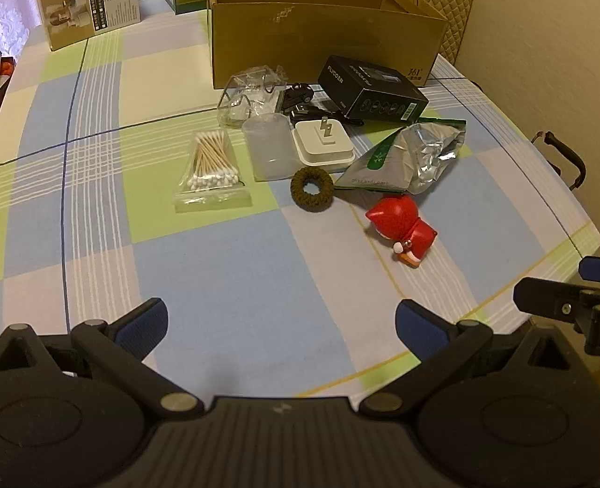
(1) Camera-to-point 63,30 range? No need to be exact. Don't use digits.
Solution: forty-two centimetres
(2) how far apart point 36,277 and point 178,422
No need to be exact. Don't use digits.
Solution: thirty centimetres
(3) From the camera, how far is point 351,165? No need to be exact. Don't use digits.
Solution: thirty-seven centimetres
